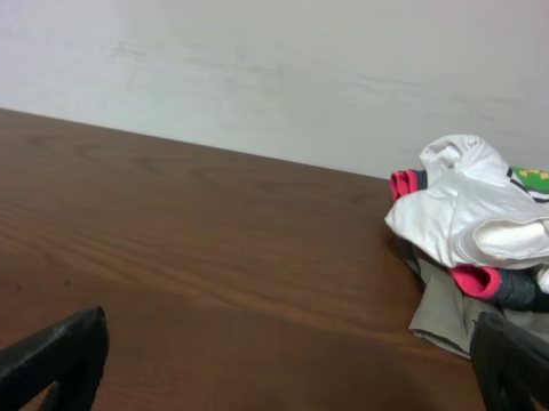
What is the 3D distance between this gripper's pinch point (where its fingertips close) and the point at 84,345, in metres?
0.048

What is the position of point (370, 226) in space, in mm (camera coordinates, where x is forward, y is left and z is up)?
(468, -122, -27)

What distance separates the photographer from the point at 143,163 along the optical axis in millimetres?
572

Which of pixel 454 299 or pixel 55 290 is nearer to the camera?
pixel 454 299

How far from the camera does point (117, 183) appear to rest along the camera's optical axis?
0.512m

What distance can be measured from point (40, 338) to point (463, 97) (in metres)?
0.564

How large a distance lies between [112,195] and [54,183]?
0.279 feet

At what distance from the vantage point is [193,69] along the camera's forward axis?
597 mm

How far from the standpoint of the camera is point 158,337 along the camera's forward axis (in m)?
0.300

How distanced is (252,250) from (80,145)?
1.260 ft

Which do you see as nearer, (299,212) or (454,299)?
(454,299)

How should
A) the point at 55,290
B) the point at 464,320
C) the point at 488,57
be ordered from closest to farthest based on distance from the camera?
the point at 464,320
the point at 55,290
the point at 488,57

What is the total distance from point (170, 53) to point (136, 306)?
16.89 inches

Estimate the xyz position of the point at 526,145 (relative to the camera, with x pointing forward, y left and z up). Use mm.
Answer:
(514, -363, 86)

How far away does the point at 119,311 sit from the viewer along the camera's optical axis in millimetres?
320

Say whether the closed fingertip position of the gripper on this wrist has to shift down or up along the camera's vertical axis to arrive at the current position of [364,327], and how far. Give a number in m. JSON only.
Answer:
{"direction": "down", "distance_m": 0.073}

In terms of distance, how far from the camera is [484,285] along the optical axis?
0.983 feet

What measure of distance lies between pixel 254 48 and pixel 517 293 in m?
0.466

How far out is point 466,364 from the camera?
296mm

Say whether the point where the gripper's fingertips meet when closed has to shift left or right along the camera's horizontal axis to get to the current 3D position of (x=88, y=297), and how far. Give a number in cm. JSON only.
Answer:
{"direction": "left", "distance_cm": 16.6}

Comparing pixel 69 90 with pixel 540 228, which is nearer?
pixel 540 228

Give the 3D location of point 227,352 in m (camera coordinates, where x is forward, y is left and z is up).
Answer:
(0.292, 0.037, -0.115)

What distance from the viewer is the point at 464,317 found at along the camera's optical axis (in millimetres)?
296

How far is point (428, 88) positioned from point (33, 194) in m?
0.542

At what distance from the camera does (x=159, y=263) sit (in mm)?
378

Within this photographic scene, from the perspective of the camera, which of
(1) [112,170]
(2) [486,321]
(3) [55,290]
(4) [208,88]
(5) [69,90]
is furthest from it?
(5) [69,90]

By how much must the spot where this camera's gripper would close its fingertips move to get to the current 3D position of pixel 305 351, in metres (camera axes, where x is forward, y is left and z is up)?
(0.204, -0.022, -0.083)
